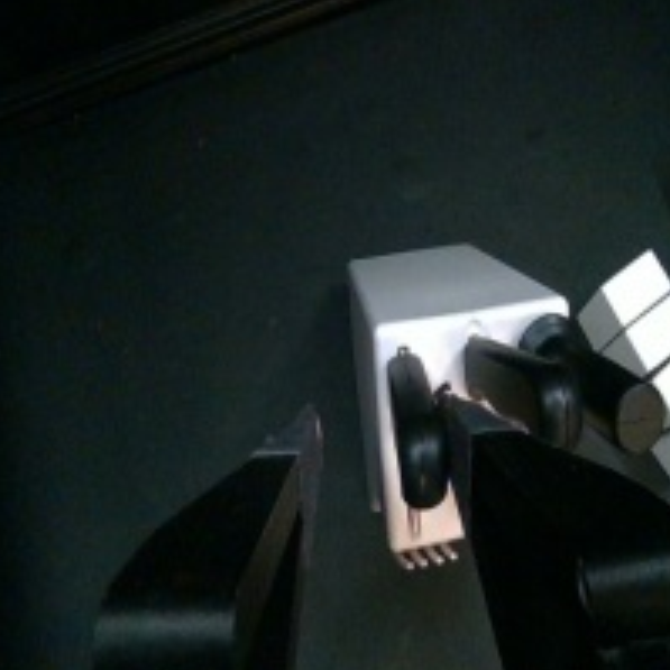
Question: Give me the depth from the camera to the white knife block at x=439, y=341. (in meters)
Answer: Roughly 0.186 m from the viewpoint.

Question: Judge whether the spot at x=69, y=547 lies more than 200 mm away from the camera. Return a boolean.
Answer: true

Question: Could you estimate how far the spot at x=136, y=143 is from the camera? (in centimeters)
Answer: Depth: 39.0 cm.

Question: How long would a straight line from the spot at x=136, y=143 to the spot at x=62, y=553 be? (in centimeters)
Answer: Approximately 21.3 cm.

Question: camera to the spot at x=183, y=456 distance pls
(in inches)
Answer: Depth: 13.0 in.

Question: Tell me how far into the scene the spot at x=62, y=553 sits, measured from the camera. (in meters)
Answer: The depth is 0.323 m.

